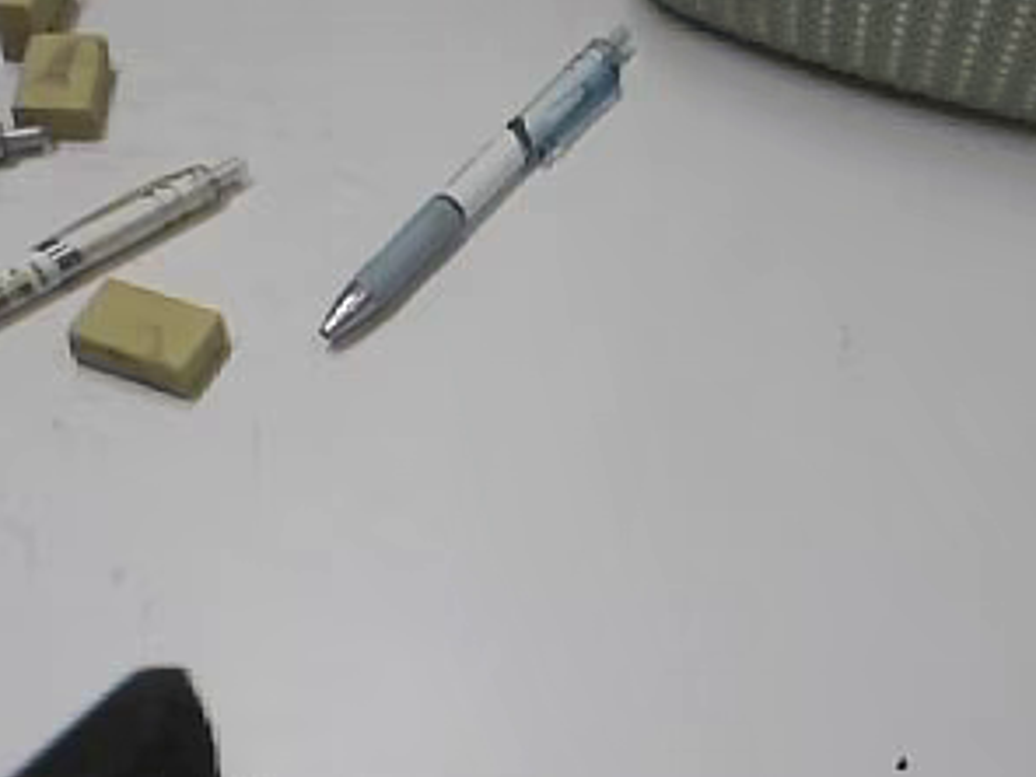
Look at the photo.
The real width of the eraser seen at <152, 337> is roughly 2.1 centimeters.
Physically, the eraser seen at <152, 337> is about 3.6 centimeters in length.
